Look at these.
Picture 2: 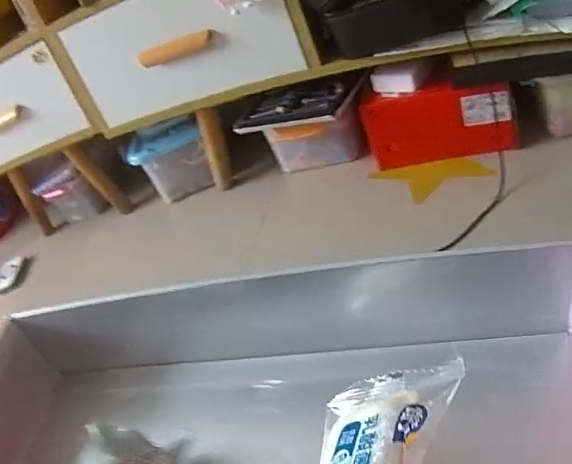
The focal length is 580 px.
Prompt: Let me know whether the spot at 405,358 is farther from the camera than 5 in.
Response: yep

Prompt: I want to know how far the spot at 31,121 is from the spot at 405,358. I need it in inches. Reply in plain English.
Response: Going straight from the spot at 31,121 to the spot at 405,358 covers 36.9 in.

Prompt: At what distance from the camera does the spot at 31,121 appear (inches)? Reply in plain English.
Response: The camera sees the spot at 31,121 at a depth of 37.8 in.

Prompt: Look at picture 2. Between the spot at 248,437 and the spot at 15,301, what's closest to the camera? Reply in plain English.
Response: Measured from the camera, the closer of the spot at 248,437 and the spot at 15,301 is the spot at 248,437.

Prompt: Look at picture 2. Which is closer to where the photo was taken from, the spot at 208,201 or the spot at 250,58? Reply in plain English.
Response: Of the two, the spot at 208,201 and the spot at 250,58, the one nearest the camera is the spot at 250,58.

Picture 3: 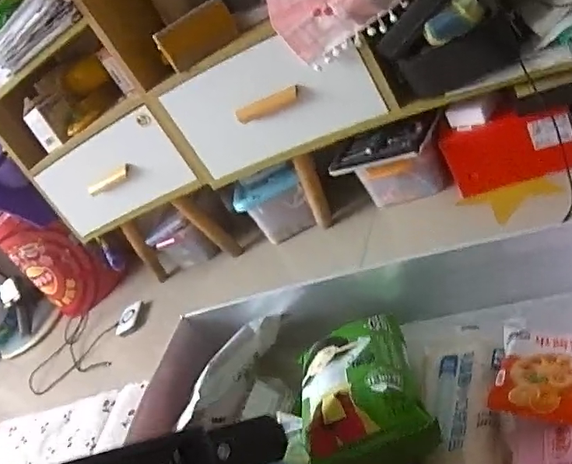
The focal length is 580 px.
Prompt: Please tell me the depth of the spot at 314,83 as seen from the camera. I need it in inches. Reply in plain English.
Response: Judging by eye, the spot at 314,83 is 36.2 in from the camera.

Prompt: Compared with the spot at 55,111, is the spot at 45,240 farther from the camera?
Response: yep

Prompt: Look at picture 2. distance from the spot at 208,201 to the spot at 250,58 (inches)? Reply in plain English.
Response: The vector from the spot at 208,201 to the spot at 250,58 has a length of 11.6 in.

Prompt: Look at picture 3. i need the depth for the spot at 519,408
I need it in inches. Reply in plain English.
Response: The depth of the spot at 519,408 is 7.7 in.

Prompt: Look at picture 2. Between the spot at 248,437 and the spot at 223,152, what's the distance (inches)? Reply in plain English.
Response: The spot at 223,152 lies at a distance from the spot at 248,437 of about 32.1 in.

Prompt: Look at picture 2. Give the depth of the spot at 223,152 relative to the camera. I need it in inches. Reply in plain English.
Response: Measured from the camera, the spot at 223,152 is 39.0 in away.

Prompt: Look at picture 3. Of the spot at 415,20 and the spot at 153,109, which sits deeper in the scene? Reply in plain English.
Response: Of the spot at 415,20 and the spot at 153,109, the more remote from the camera is the spot at 153,109.

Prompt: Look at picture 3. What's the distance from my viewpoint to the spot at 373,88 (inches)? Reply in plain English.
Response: The range from the camera to the spot at 373,88 is 35.5 in.

